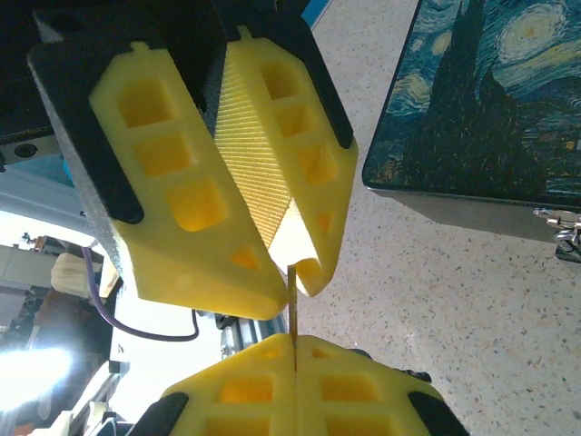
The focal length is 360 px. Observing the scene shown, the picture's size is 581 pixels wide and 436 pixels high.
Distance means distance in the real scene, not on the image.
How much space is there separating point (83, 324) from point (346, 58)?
3297 mm

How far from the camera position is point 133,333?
40.1cm

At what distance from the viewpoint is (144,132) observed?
0.228ft

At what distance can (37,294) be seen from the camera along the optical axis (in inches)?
177.77

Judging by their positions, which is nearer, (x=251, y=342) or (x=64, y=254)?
(x=251, y=342)

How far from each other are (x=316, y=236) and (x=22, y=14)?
0.257 ft

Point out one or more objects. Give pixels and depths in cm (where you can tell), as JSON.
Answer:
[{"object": "box", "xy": [482, 100], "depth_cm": 18.7}, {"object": "key", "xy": [293, 304]}, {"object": "padlock", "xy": [569, 249]}]

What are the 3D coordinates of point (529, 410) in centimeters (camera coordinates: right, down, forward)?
(13.6, 10.8, 20.2)

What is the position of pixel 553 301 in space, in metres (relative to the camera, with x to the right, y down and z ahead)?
(0.155, 0.047, 0.208)

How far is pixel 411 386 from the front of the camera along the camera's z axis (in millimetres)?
65

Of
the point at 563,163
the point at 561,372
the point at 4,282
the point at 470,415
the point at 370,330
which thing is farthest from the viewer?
the point at 4,282

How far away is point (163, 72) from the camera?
74 mm

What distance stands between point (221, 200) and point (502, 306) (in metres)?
0.224

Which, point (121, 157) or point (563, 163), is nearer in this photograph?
point (121, 157)

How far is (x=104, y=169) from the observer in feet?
0.213

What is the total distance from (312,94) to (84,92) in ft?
0.169

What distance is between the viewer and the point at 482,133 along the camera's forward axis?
0.182 m

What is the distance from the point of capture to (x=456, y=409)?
0.232 meters
